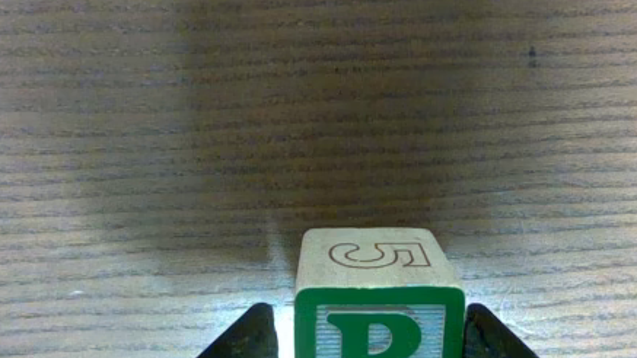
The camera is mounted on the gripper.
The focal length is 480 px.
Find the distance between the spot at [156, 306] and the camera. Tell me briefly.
Somewhere near 117 millimeters.
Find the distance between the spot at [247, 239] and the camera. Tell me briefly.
Somewhere near 112 millimeters.
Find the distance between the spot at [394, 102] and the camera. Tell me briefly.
Somewhere near 104 millimeters.
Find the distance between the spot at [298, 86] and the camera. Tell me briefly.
Somewhere near 104 millimeters.
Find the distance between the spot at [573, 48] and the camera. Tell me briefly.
Somewhere near 100 millimeters.
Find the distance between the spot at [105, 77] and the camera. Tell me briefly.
Somewhere near 104 millimeters.
